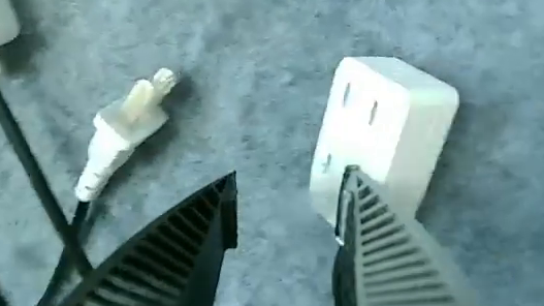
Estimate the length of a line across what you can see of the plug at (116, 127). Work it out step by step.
True size ≈ 1.4 cm
Edges: (99, 111), (136, 146)
Apparent size = √((136 − 99)² + (146 − 111)²) = 51 px
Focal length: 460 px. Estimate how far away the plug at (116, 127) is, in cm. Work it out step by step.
Depth = focal length × true size / apparent size = 460 × 1.4 / 51 = 12.6 cm
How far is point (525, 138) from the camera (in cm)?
14.3
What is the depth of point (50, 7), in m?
0.147
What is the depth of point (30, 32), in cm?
15.1
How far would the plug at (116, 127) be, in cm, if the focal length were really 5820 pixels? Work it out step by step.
Depth = focal length × true size / apparent size = 5820 × 1.4 / 51 = 159.8 cm
